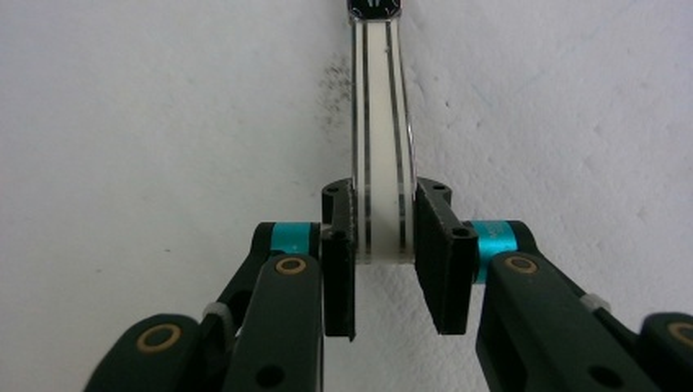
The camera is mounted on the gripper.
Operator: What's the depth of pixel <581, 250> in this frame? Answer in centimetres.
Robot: I'd estimate 11.9 centimetres.
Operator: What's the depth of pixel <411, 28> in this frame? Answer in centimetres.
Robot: I'd estimate 12.8 centimetres.
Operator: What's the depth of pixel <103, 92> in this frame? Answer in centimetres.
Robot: I'd estimate 14.2 centimetres.
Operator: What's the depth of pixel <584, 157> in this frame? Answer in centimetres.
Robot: I'd estimate 12.0 centimetres.
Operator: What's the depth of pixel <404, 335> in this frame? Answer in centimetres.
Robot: I'd estimate 12.5 centimetres.
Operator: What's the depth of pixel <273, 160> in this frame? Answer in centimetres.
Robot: I'd estimate 13.3 centimetres.
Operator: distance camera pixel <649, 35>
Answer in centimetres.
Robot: Roughly 11.9 centimetres.
